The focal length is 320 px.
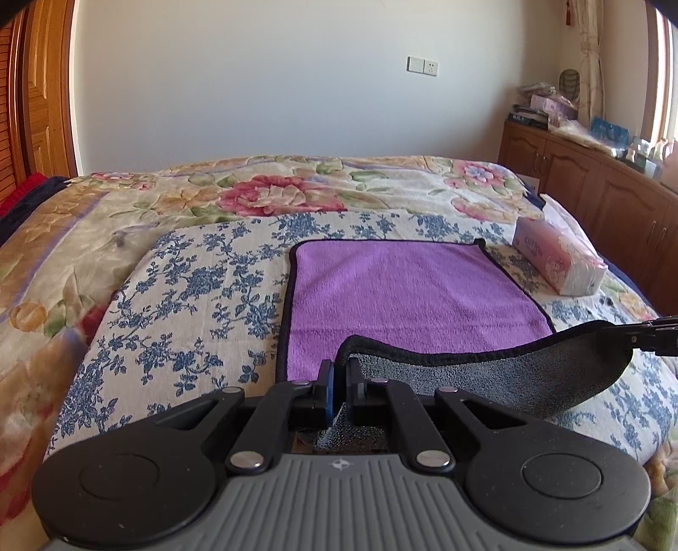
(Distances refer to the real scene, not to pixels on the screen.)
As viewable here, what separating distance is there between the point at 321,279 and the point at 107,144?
5.666 feet

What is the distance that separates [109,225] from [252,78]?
1177mm

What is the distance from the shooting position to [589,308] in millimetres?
334

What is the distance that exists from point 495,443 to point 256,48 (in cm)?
167.3

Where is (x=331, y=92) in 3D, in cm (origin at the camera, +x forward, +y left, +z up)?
(133.3, 5.4, 99.3)

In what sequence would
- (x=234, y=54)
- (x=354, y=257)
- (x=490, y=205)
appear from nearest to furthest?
1. (x=354, y=257)
2. (x=490, y=205)
3. (x=234, y=54)

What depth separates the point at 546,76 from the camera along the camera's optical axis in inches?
51.69

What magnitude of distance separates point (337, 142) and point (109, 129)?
1.26 m

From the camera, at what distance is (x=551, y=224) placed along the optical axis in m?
0.41

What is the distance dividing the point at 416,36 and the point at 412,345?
1.67 m

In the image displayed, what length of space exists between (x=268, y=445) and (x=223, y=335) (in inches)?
8.67

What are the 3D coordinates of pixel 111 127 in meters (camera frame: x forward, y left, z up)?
(1.173, 1.233, 0.888)

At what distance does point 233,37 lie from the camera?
1.07 meters

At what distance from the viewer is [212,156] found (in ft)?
4.67

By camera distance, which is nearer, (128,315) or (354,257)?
(128,315)

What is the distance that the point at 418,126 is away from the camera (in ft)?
4.90

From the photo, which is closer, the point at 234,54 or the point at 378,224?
the point at 378,224

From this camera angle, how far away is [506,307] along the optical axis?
317 mm

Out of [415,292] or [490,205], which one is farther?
[490,205]

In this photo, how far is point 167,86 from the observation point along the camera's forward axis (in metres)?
1.14

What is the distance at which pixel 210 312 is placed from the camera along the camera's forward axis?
29.0 centimetres

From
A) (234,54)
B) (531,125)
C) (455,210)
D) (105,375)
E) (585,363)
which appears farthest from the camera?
(531,125)

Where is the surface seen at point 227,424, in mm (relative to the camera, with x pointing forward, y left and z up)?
(77, 31, -36)
